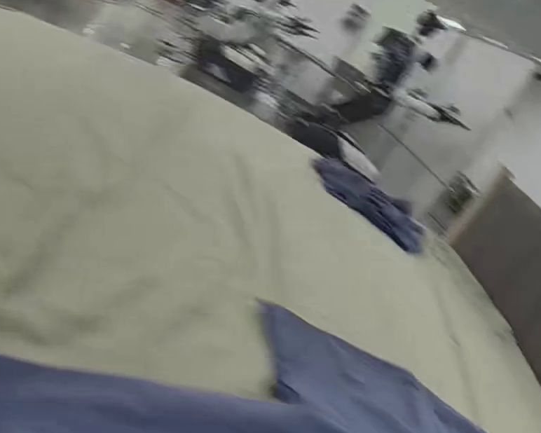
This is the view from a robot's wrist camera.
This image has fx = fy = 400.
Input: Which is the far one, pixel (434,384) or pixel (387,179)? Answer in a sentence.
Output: In terms of distance to the camera, between pixel (434,384) and pixel (387,179) the larger belongs to pixel (387,179).
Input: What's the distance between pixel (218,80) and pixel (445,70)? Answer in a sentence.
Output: In the real scene, pixel (218,80) and pixel (445,70) are separated by 228 centimetres, point to point.
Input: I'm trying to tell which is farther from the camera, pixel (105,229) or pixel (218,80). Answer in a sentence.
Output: Comparing pixel (105,229) with pixel (218,80), the object at greater depth is pixel (218,80).
